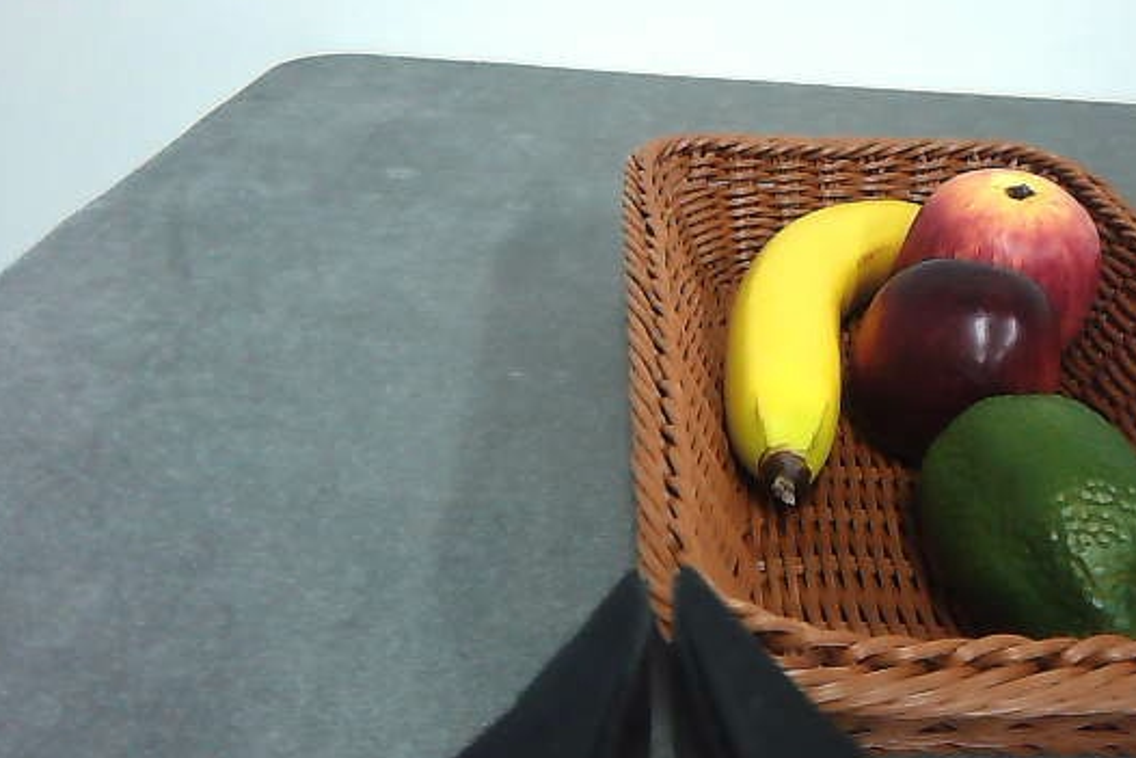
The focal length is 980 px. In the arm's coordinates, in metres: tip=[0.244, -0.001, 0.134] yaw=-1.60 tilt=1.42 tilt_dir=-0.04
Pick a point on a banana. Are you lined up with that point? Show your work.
Banana: at (793, 337)
Spot straight below the gripper: below the picture
Gap right in the picture ≈ 0.044 m
Gap up in the picture ≈ 0.184 m
Picture right, in the arm's axes = (cos(yaw), sin(yaw)) = (cos(-1.60), sin(-1.60)) = (-0.029, -1.000)
Picture up, in the arm's axes = (-sin(yaw), cos(yaw)) = (1.000, -0.029)
Move = gap right * picture right + gap up * picture up = 0.044 * (-0.029, -1.000) + 0.184 * (1.000, -0.029) = (0.183, -0.049) m
Target = tip + move = (0.244, -0.001) + (0.183, -0.049) = (0.427, -0.050) m
Length of the move = sqrt(0.183^2 + (-0.049)^2) = 0.189 m
Lined up (within 0.02 m)? 0.189 >= 0.02, so no
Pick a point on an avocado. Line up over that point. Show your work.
Avocado: at (1050, 515)
Spot straight below the gripper: below the picture
Gap right in the picture ≈ 0.094 m
Gap up in the picture ≈ 0.095 m
Picture right, in the arm's axes = (cos(yaw), sin(yaw)) = (cos(-1.60), sin(-1.60)) = (-0.029, -1.000)
Picture up, in the arm's axes = (-sin(yaw), cos(yaw)) = (1.000, -0.029)
Move = gap right * picture right + gap up * picture up = 0.094 * (-0.029, -1.000) + 0.095 * (1.000, -0.029) = (0.092, -0.097) m
Target = tip + move = (0.244, -0.001) + (0.092, -0.097) = (0.336, -0.098) m
Length of the move = sqrt(0.092^2 + (-0.097)^2) = 0.134 m
Lined up before moving (within 0.02 m)? 0.134 >= 0.02, so no
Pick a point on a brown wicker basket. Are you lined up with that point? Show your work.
Brown wicker basket: at (670, 404)
Spot straight below the gripper: below the picture
Gap right in the picture ≈ 0.003 m
Gap up in the picture ≈ 0.124 m
Picture right, in the arm's axes = (cos(yaw), sin(yaw)) = (cos(-1.60), sin(-1.60)) = (-0.029, -1.000)
Picture up, in the arm's axes = (-sin(yaw), cos(yaw)) = (1.000, -0.029)
Move = gap right * picture right + gap up * picture up = 0.003 * (-0.029, -1.000) + 0.124 * (1.000, -0.029) = (0.124, -0.007) m
Target = tip + move = (0.244, -0.001) + (0.124, -0.007) = (0.368, -0.008) m
Length of the move = sqrt(0.124^2 + (-0.007)^2) = 0.124 m
Lined up (within 0.02 m)? 0.124 >= 0.02, so no
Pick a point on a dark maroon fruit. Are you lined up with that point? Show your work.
Dark maroon fruit: at (953, 337)
Spot straight below the gripper: below the picture
Gap right in the picture ≈ 0.087 m
Gap up in the picture ≈ 0.166 m
Picture right, in the arm's axes = (cos(yaw), sin(yaw)) = (cos(-1.60), sin(-1.60)) = (-0.029, -1.000)
Picture up, in the arm's axes = (-sin(yaw), cos(yaw)) = (1.000, -0.029)
Move = gap right * picture right + gap up * picture up = 0.087 * (-0.029, -1.000) + 0.166 * (1.000, -0.029) = (0.163, -0.092) m
Target = tip + move = (0.244, -0.001) + (0.163, -0.092) = (0.407, -0.093) m
Length of the move = sqrt(0.163^2 + (-0.092)^2) = 0.187 m
Lined up (within 0.02 m)? 0.187 >= 0.02, so no
